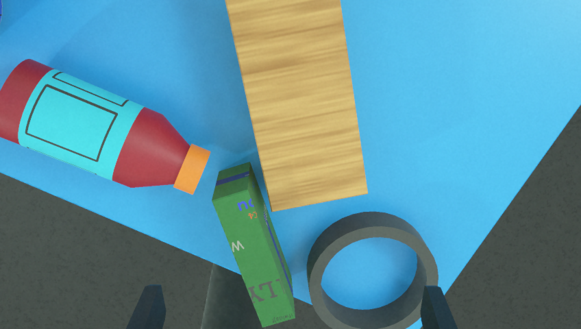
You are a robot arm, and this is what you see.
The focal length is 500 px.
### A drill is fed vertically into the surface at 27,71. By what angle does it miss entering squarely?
About 62 deg.

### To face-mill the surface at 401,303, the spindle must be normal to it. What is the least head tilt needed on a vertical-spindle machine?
About 90 deg.

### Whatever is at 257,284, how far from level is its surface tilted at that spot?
About 0 deg.

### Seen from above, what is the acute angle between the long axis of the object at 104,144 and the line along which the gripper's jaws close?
About 25 deg.

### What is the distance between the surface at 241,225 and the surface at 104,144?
About 92mm.

